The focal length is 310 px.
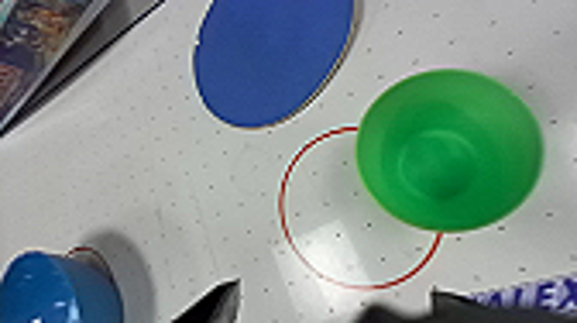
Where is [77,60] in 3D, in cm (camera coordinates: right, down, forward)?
(-25.1, -12.2, 37.0)

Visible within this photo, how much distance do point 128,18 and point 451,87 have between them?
342 millimetres

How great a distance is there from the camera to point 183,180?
28.3 centimetres

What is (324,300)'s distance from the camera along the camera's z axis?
0.212 m

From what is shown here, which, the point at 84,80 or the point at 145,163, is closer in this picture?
the point at 145,163

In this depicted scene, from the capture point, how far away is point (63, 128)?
38.1 centimetres

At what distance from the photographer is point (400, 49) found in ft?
0.663

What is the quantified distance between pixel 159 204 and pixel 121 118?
10.9 centimetres

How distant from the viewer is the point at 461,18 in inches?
7.36

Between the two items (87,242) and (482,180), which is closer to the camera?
(482,180)

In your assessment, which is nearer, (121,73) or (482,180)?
(482,180)

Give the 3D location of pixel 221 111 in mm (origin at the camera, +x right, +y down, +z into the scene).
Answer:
(-55, -42, 260)

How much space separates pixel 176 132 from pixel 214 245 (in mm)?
112

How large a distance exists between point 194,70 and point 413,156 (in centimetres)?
20.0

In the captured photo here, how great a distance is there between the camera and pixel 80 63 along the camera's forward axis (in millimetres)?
366

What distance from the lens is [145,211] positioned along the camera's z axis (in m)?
0.304

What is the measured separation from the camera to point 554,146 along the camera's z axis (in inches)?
6.24

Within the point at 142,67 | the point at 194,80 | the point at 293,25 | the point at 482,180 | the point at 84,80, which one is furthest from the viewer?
the point at 84,80

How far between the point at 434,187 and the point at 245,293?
16.1 cm

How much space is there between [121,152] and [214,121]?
128mm

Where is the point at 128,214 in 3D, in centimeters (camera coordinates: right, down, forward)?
(-16.1, 5.4, 31.6)

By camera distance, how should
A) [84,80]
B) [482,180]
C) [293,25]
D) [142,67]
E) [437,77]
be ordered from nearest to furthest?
[437,77] → [482,180] → [293,25] → [142,67] → [84,80]

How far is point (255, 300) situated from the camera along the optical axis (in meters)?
0.238
